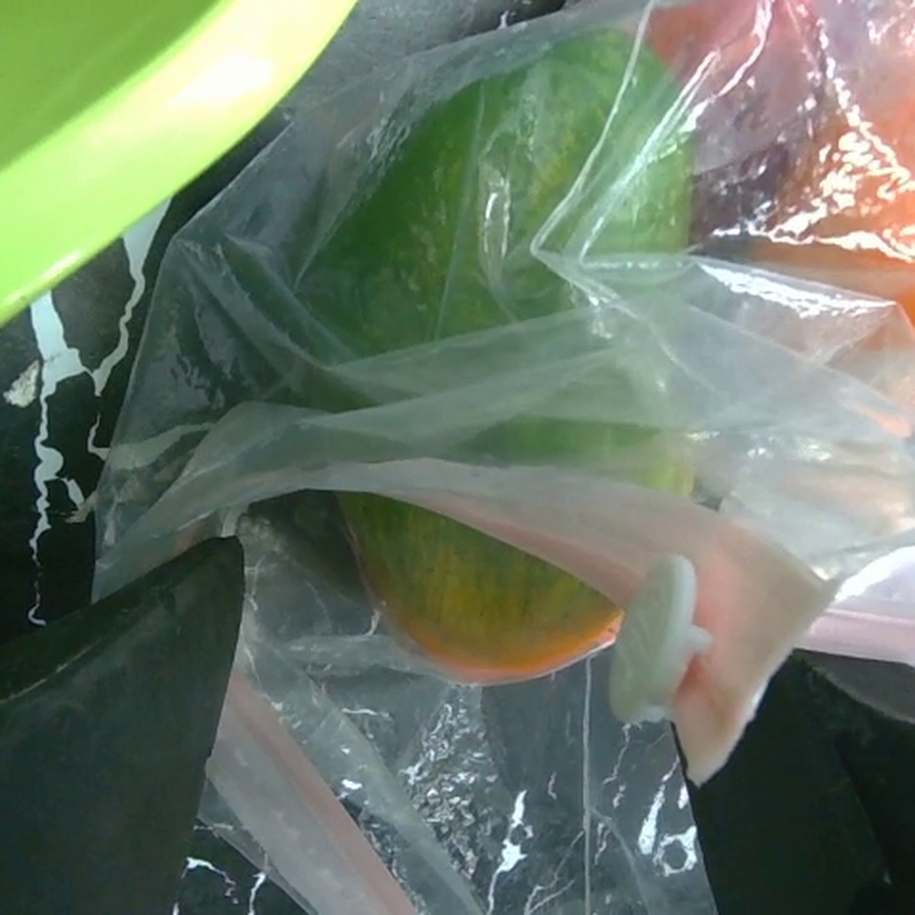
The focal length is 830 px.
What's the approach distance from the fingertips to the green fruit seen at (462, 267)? 1.2 cm or so.
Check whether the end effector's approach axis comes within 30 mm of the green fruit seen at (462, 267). No
